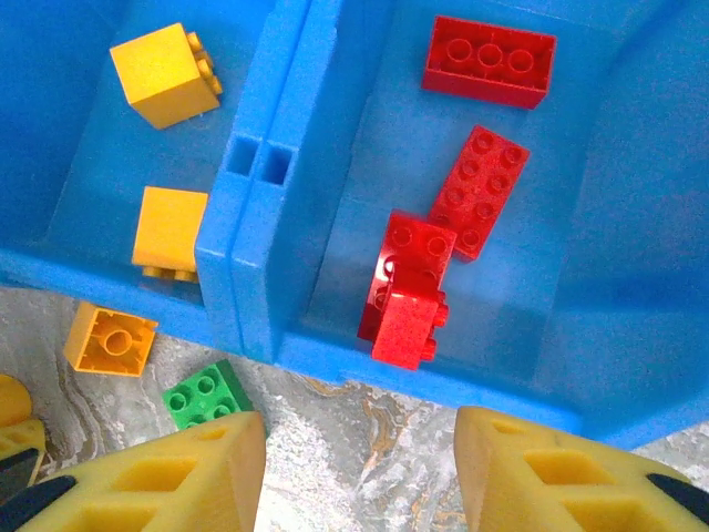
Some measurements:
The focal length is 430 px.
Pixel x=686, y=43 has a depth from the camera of 182 mm.
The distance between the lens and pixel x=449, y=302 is 234 mm.
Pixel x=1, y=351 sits 237 mm from the camera.
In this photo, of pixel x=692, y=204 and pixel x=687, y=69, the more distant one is pixel x=687, y=69.
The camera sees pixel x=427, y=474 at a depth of 227 mm.
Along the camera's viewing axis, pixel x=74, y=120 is 234 mm out.
